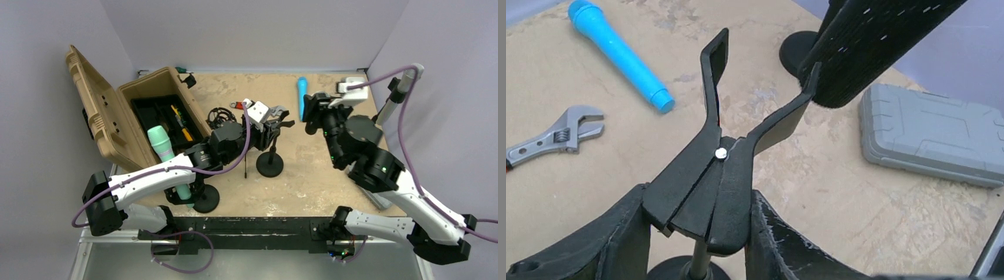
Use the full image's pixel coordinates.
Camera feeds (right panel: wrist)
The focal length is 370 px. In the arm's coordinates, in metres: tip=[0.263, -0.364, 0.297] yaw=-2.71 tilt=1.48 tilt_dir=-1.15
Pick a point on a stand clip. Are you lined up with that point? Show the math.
Stand clip: pixel (717, 175)
Going straight down, the gripper lands at: (699, 196)
Gap right in the picture ≈ 0.006 m
Gap up in the picture ≈ -0.001 m
Picture right, in the arm's axes = (cos(yaw), sin(yaw)) = (cos(-2.71), sin(-2.71)) = (-0.908, -0.418)
Picture up, in the arm's axes = (-sin(yaw), cos(yaw)) = (0.418, -0.908)
Move = gap right × picture right + gap up × picture up = 0.006 × (-0.908, -0.418) + (-0.001) × (0.418, -0.908) = (-0.006, -0.002) m
Goal = tip + move = (0.263, -0.364) + (-0.006, -0.002) = (0.257, -0.366) m
Distance to move = √((-0.006)² + (-0.002)²) = 0.006 m
Lined up (within 0.02 m)? 0.006 < 0.02, so yes
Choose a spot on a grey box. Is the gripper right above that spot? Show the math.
Grey box: pixel (935, 137)
Going straight down, the gripper lands at: (699, 196)
Gap right in the picture ≈ 0.317 m
Gap up in the picture ≈ 0.220 m
Picture right, in the arm's axes = (cos(yaw), sin(yaw)) = (cos(-2.71), sin(-2.71)) = (-0.908, -0.418)
Picture up, in the arm's axes = (-sin(yaw), cos(yaw)) = (0.418, -0.908)
Move = gap right × picture right + gap up × picture up = 0.317 × (-0.908, -0.418) + 0.220 × (0.418, -0.908) = (-0.196, -0.332) m
Goal = tip + move = (0.263, -0.364) + (-0.196, -0.332) = (0.067, -0.696) m
Distance to move = √((-0.196)² + (-0.332)²) = 0.386 m
Lined up (within 0.02 m)? 0.386 ≥ 0.02, so no
